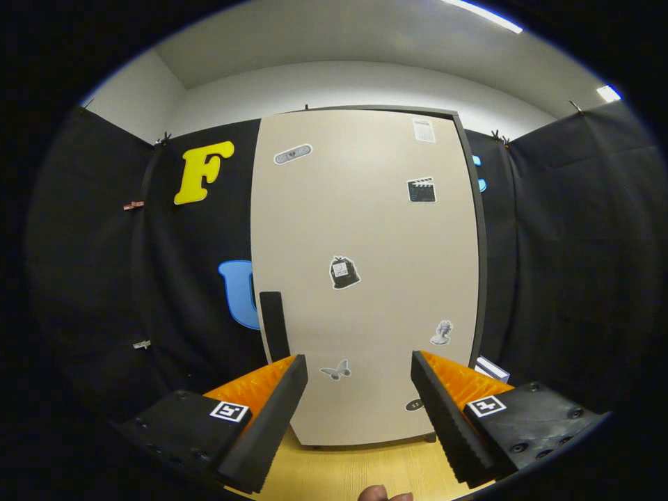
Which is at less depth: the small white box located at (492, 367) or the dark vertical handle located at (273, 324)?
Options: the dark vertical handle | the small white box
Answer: the dark vertical handle
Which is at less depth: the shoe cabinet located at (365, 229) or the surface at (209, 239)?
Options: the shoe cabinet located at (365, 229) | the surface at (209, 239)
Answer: the shoe cabinet located at (365, 229)
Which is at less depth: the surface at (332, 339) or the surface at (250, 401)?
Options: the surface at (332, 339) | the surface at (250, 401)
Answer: the surface at (250, 401)
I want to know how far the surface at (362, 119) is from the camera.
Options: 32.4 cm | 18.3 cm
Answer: 32.4 cm
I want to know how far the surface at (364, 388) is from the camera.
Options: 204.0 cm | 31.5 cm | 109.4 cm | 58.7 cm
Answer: 31.5 cm
